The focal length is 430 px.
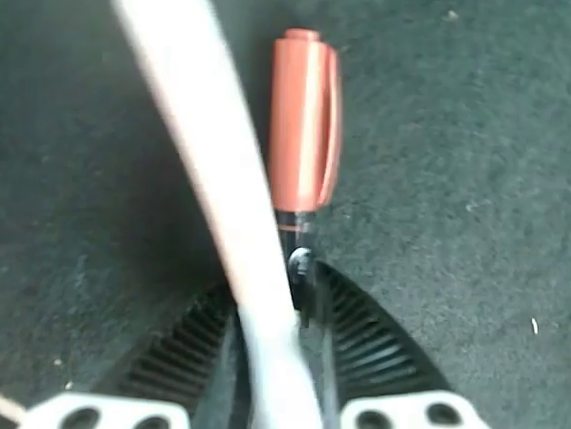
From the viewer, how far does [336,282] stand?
0.391 ft

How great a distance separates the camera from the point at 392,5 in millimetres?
126

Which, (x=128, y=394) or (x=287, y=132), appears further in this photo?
(x=287, y=132)

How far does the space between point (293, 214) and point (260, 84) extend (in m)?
0.040

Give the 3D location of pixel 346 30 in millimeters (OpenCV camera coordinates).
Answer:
(18, -54, 126)

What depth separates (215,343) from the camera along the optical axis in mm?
101

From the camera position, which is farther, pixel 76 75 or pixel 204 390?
pixel 76 75

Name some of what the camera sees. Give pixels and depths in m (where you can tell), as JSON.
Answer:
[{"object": "pen", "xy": [305, 129], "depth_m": 0.123}, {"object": "pale rod", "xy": [205, 156]}]

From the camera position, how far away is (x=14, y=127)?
128 mm

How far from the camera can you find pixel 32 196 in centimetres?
13.3

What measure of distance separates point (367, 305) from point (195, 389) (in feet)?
0.153

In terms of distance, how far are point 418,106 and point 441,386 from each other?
3.26 inches

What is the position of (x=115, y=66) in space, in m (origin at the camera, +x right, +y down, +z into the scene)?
(-0.049, -0.043, 0.126)

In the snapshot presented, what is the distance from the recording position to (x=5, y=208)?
0.133m

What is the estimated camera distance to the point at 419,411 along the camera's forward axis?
0.077 m

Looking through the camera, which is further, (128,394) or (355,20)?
(355,20)

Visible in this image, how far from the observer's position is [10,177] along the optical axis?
13.1 cm

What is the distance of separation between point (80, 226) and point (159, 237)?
2.4 centimetres
